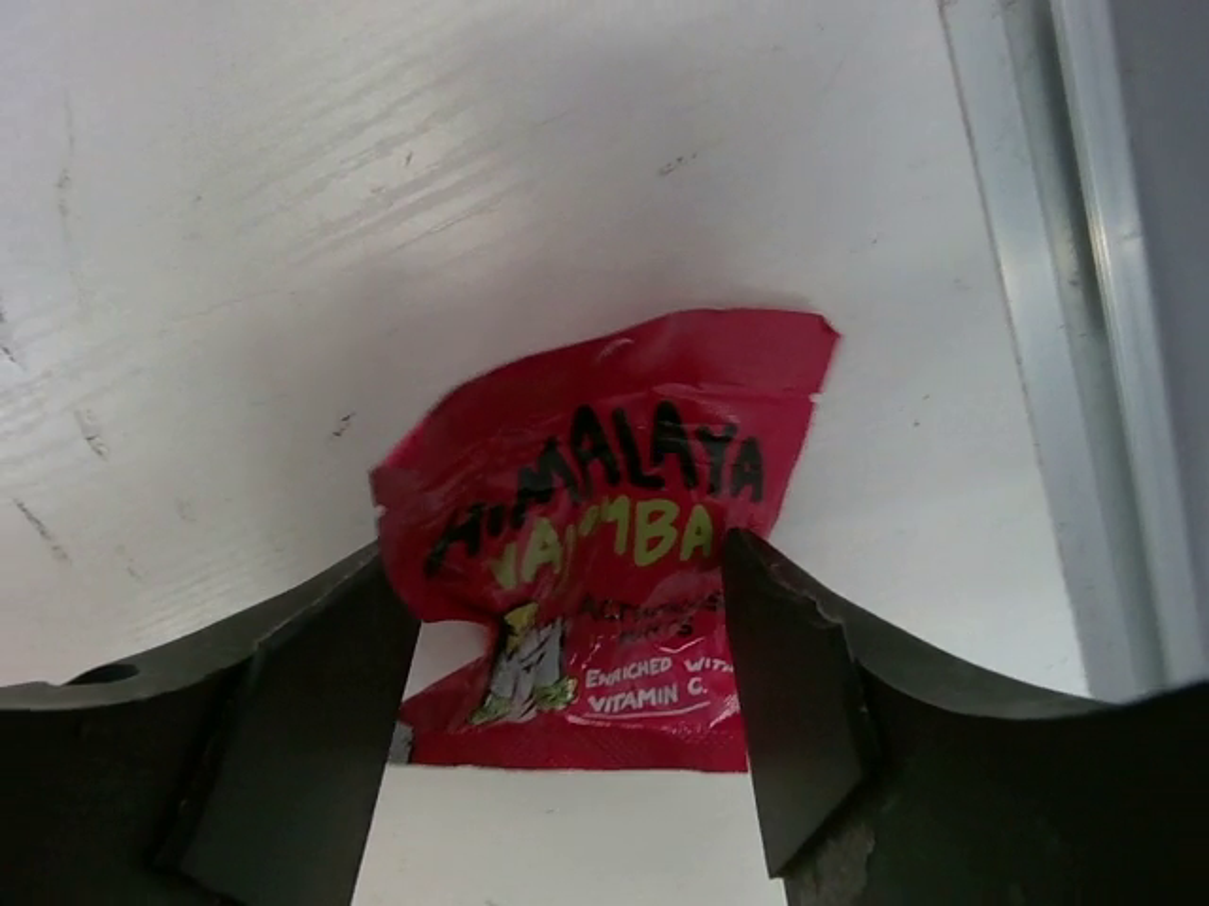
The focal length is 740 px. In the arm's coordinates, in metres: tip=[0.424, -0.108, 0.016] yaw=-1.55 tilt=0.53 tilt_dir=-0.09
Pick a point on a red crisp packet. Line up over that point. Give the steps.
Red crisp packet: pixel (560, 504)
Where the gripper would land: (573, 546)
Error right in the picture: about -0.003 m
Error up in the picture: about 0.017 m
Picture right, in the arm's axes = (cos(yaw), sin(yaw)) = (cos(-1.55), sin(-1.55)) = (0.021, -1.000)
Picture up, in the arm's axes = (-sin(yaw), cos(yaw)) = (1.000, 0.021)
Move = error right * picture right + error up * picture up = -0.003 * (0.021, -1.000) + 0.017 * (1.000, 0.021) = (0.017, 0.003) m
Target = tip + move = (0.424, -0.108) + (0.017, 0.003) = (0.441, -0.105) m
Distance to move = sqrt(0.017^2 + 0.003^2) = 0.017 m
Lined up to begin with (within 0.02 m)? 0.017 < 0.02, so yes
